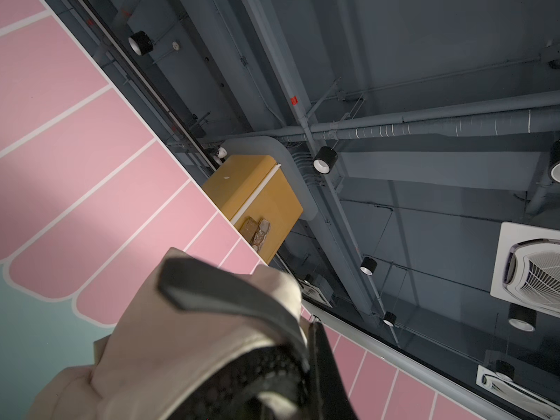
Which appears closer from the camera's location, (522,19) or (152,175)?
(152,175)

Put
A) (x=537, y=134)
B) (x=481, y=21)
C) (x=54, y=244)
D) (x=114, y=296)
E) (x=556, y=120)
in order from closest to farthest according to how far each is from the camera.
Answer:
(x=54, y=244)
(x=114, y=296)
(x=556, y=120)
(x=537, y=134)
(x=481, y=21)

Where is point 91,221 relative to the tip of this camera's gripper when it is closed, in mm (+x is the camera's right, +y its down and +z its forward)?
(-336, -29, 333)

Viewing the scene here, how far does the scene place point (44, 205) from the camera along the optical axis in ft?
1.26

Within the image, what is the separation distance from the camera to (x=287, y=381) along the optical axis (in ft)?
0.22

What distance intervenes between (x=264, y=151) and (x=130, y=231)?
6.262 ft

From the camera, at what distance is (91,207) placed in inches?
16.76

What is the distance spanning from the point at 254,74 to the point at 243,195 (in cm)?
110.6

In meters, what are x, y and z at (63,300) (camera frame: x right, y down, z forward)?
(-0.370, 0.145, 0.423)

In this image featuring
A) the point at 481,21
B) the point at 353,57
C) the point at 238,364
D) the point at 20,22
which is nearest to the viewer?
the point at 238,364

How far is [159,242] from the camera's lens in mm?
519

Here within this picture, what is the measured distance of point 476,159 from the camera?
1.49m

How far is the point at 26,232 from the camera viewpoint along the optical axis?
0.38 m

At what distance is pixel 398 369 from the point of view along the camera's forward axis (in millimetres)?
714

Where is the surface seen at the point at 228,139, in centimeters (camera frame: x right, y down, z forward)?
(-56.5, -73.8, 263.1)

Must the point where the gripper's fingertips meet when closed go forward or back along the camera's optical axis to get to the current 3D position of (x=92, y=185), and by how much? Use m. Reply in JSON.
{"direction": "forward", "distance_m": 0.325}

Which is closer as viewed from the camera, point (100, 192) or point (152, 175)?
point (100, 192)

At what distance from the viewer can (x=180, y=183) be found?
1.735 feet

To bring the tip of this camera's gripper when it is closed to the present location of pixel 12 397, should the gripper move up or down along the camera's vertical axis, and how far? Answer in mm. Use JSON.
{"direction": "down", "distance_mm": 230}

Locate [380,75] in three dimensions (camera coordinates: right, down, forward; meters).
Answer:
(0.888, -1.113, 2.000)

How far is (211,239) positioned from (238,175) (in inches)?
67.28

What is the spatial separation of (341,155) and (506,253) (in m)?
1.41

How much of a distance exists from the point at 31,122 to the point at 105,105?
98 mm

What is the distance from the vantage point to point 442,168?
1.68m

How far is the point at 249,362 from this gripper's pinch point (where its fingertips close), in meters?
0.02

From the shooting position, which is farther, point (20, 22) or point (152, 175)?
point (152, 175)

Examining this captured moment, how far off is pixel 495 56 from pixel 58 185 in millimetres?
2289
